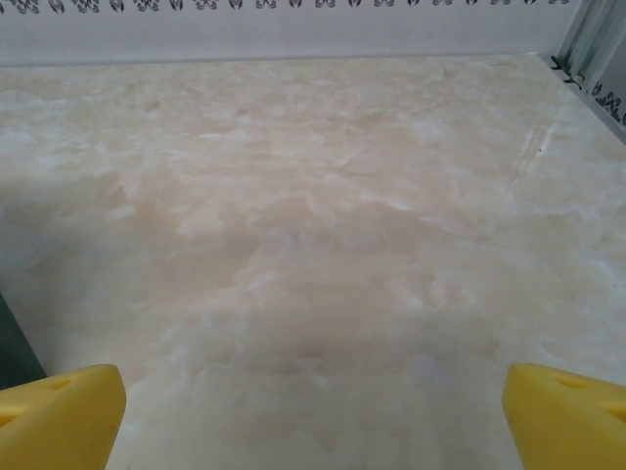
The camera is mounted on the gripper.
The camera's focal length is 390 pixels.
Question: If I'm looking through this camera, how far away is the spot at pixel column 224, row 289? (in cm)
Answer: 20.3cm

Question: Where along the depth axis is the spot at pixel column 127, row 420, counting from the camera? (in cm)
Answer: 16.0cm

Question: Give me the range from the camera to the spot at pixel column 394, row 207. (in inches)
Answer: 9.6in

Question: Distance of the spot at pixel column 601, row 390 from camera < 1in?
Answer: no

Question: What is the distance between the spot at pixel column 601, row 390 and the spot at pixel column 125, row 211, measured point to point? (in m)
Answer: 0.248m

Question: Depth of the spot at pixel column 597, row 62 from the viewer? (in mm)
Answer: 395mm

